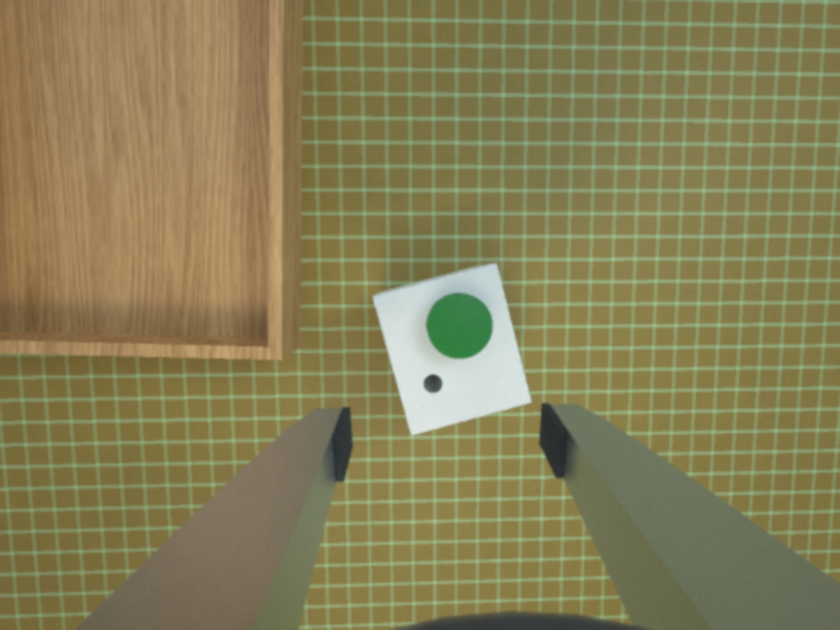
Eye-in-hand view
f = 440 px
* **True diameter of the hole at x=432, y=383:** 0.3 in
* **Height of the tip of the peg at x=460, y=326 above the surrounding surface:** 0.3 in
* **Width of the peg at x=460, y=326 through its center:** 1.1 in
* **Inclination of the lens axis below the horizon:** 85°
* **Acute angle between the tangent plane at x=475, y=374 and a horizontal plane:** 0°
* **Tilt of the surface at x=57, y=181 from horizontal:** 0°
